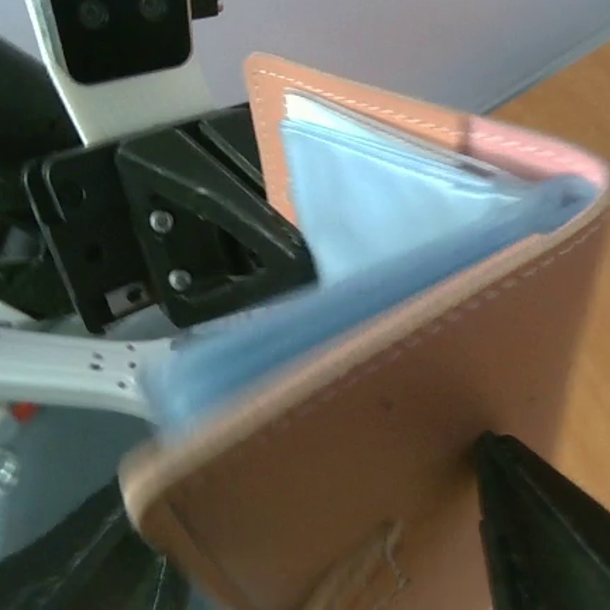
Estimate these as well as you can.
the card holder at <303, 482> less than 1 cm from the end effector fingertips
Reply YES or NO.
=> NO.
